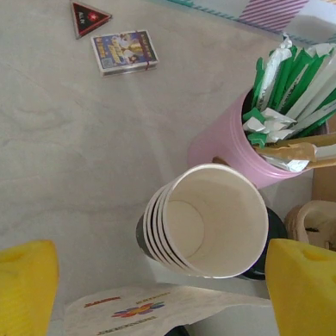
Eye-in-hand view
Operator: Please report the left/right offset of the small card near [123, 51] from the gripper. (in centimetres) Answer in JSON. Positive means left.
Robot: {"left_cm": 5.0}
